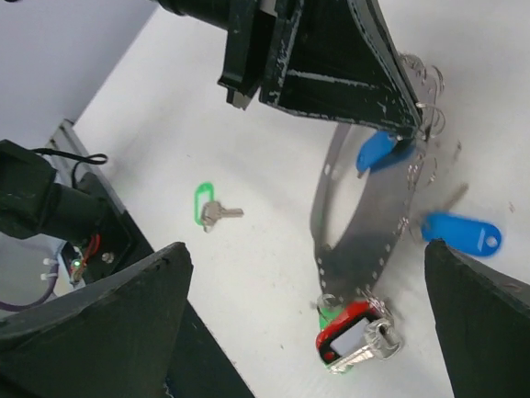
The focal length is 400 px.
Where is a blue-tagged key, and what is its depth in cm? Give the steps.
Pixel: (470, 234)
Endpoints: (422, 225), (500, 244)
Apparent size = √((500 − 422)² + (244 − 225)²) = 80 px
Physical size ≈ 5.0 cm
Depth = focal length × physical size / apparent size = 400 × 5.0 / 80 = 25.0 cm
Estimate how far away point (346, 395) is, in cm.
26.0
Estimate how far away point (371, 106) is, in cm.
20.5
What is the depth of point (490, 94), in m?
0.284
